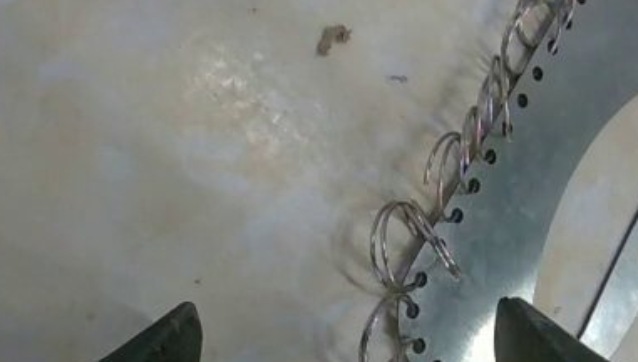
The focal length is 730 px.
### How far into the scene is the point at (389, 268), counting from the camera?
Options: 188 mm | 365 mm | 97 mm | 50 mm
188 mm

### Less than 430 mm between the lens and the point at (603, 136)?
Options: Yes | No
Yes

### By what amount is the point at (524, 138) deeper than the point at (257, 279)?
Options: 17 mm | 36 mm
36 mm

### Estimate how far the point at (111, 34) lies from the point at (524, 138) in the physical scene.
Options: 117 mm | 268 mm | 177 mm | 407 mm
117 mm

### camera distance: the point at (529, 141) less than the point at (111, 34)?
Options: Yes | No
No

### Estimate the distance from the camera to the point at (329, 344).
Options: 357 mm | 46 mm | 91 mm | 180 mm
180 mm

